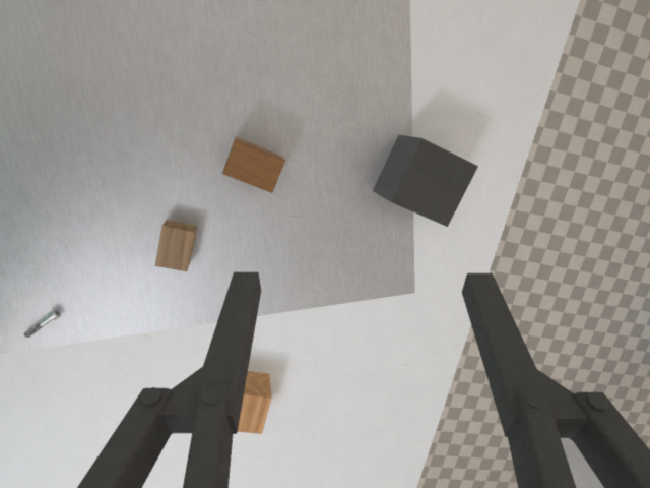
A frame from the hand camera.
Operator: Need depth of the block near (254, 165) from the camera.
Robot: Approx. 35.3 cm.
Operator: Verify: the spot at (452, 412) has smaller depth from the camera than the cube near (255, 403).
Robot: No.
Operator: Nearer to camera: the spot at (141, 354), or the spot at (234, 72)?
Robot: The spot at (234, 72).
